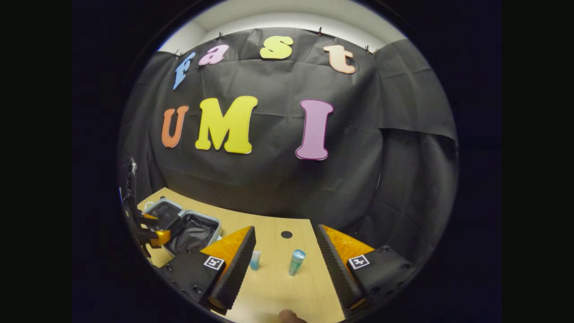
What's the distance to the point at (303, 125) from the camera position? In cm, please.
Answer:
about 67.0 cm
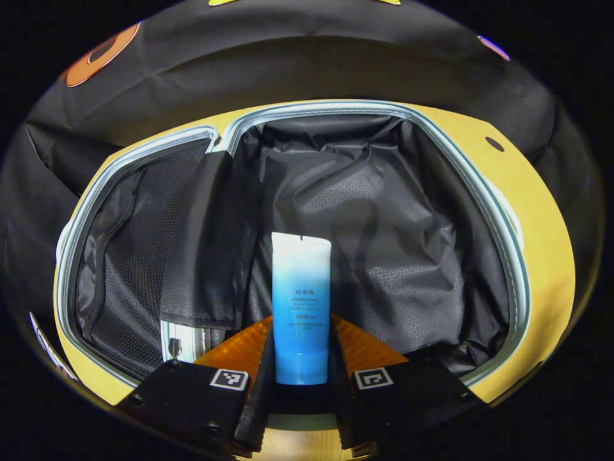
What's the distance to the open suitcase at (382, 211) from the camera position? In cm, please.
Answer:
about 19.6 cm
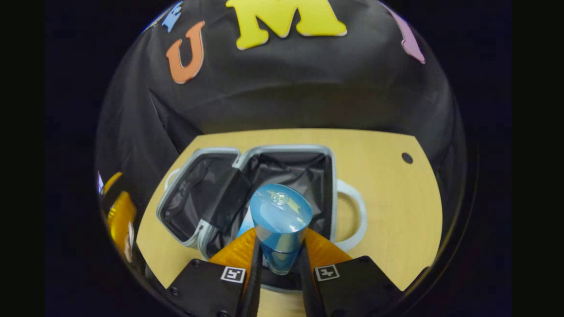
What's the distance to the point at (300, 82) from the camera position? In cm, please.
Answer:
about 51.8 cm
